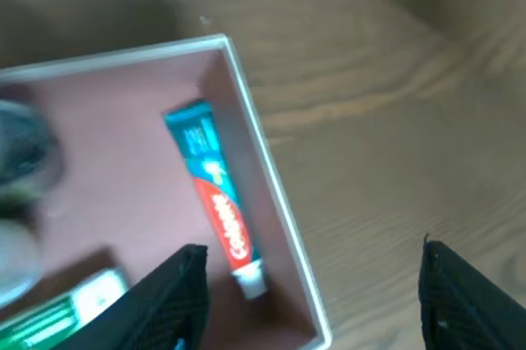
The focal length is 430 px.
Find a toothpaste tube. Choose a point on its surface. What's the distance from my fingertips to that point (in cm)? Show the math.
Where the fingertips would meet: at (301, 266), depth ≈ 9.5 cm
Toothpaste tube: at (190, 126), depth ≈ 31.3 cm
Ahead = object depth − fingertip depth = 31.3 − 9.5 = 21.8 cm
Right of the fingertips ≈ -8.2 cm
Down from the fingertips ≈ -2.5 cm
Distance = √(ahead² + right² + down²) = √(21.8² + (-8.2)² + (-2.5)²) = 23.4 cm
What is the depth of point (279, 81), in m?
0.371
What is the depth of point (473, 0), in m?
0.501
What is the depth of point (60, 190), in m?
0.281
